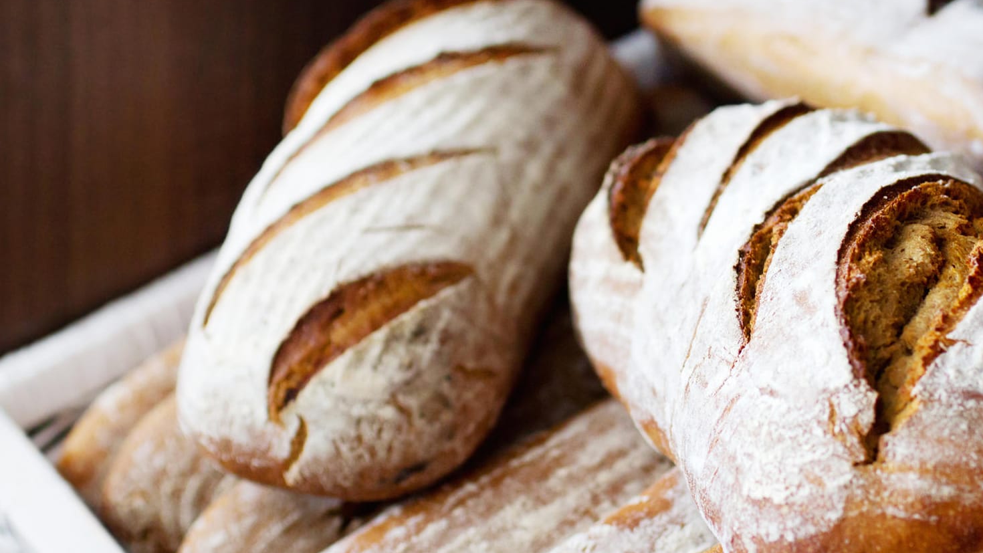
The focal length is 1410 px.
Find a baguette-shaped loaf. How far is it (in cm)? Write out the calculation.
Pixel: (403, 244)
Opposite edges: (260, 478), (550, 1)
Apparent size = √((550 - 260)² + (478 - 1)²) = 558 px
True size ≈ 23.0 cm
Distance = focal length · true size / apparent size = 1410 · 23.0 / 558 = 58.1 cm
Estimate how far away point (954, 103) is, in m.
0.585
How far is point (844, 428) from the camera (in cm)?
43.2
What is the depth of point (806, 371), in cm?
44.1
